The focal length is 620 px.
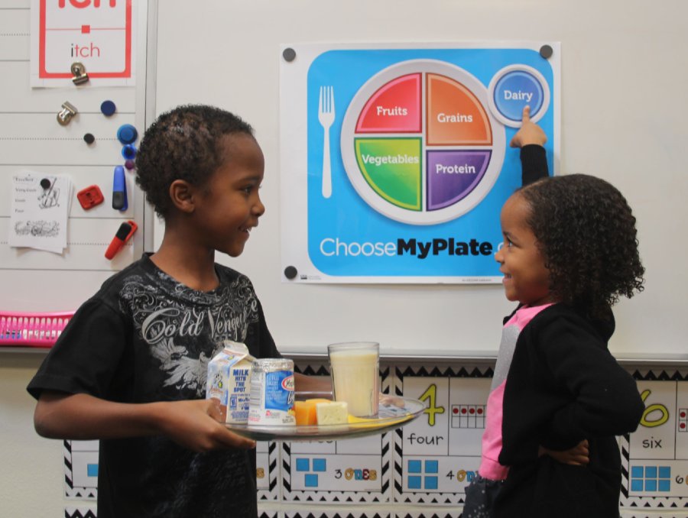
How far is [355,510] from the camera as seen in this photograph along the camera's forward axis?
1.46m

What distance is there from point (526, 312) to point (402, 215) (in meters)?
0.49

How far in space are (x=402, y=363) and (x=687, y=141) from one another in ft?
2.71

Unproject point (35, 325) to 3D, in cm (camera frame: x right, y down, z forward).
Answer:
(-72, 16, 146)

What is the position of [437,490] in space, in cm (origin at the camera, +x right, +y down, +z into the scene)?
(22, 54, 144)

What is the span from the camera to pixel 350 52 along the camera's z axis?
56.9 inches

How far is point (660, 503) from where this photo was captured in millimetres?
1426

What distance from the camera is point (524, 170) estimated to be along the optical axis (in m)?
1.39

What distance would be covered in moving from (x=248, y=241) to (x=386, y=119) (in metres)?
0.43

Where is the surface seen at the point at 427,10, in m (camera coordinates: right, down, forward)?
(0.19, -0.57, 1.43)

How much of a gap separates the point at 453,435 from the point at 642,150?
2.57 feet

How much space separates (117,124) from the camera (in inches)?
58.7

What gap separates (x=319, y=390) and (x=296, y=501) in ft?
1.70

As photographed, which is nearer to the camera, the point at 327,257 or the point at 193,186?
the point at 193,186

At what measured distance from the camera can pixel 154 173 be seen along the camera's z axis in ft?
3.08

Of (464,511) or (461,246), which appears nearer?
(464,511)

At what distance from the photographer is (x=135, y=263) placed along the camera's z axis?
3.03ft

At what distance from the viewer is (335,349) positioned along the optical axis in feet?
3.15

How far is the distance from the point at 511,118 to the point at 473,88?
4.4 inches

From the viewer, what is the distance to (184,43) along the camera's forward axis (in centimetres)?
147

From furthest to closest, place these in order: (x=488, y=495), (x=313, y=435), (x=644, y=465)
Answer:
(x=644, y=465), (x=488, y=495), (x=313, y=435)

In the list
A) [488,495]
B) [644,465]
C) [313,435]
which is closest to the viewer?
[313,435]
